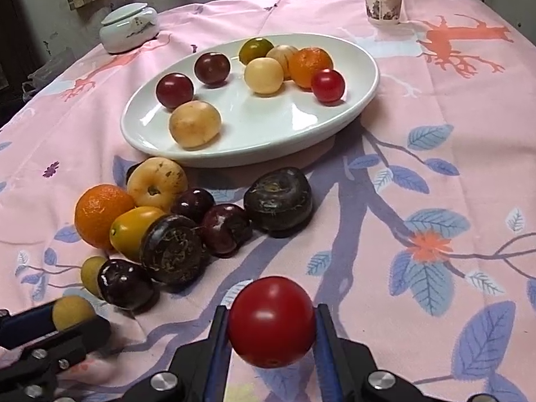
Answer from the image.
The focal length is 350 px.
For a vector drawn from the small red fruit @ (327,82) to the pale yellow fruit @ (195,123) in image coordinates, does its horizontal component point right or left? Left
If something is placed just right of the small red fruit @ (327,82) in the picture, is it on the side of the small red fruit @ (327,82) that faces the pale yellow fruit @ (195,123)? No
